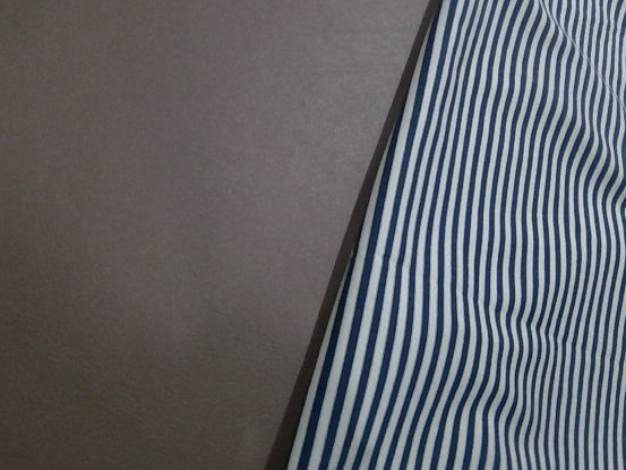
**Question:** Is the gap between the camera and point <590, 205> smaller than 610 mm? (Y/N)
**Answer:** Y.

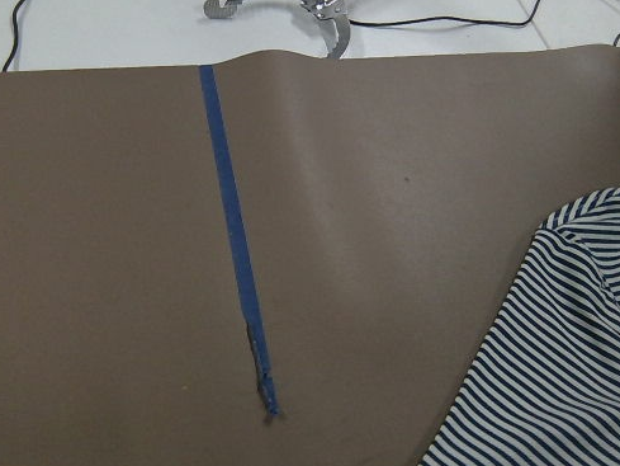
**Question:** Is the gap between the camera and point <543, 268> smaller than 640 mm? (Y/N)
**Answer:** Y.

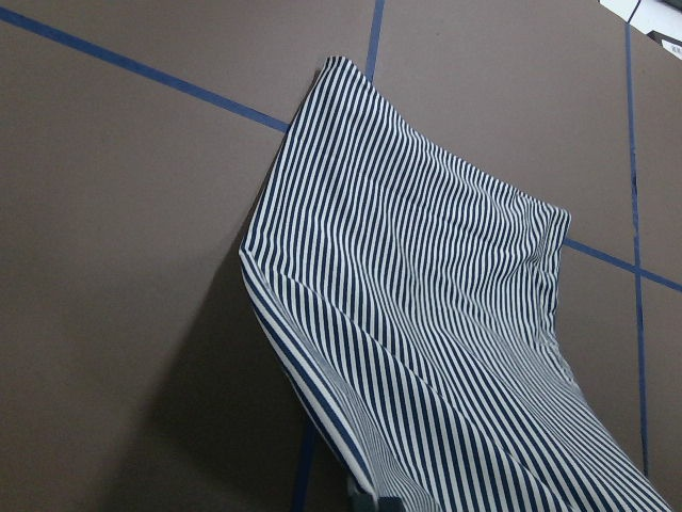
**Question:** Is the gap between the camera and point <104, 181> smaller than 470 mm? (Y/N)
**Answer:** Y.

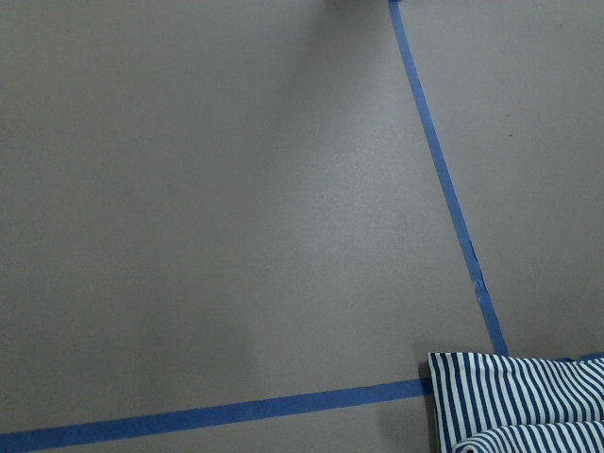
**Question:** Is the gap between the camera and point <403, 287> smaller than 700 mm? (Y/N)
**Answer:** Y.

